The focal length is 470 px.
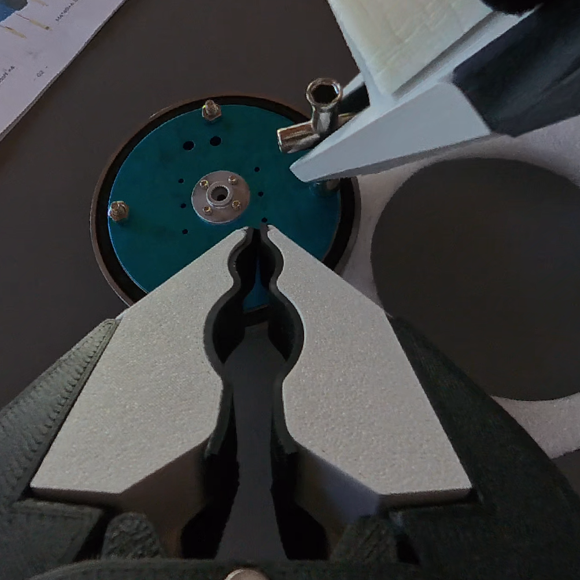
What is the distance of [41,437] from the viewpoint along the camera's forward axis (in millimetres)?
71

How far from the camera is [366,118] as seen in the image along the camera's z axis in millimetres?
104

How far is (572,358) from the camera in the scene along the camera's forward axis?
6.52 inches

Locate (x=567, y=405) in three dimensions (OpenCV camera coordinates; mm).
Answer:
(86, 35, 153)

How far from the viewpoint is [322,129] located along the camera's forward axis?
12.8 centimetres

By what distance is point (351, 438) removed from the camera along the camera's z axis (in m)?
0.07

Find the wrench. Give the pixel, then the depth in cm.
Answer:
[306, 127], 12.8 cm

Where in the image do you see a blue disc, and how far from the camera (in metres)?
(167, 199), 0.155 metres

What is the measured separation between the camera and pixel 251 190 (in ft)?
0.51

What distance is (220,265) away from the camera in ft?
0.37

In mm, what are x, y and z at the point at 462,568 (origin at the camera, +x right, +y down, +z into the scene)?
(20, 33, 59)

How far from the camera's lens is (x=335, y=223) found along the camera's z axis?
155 millimetres
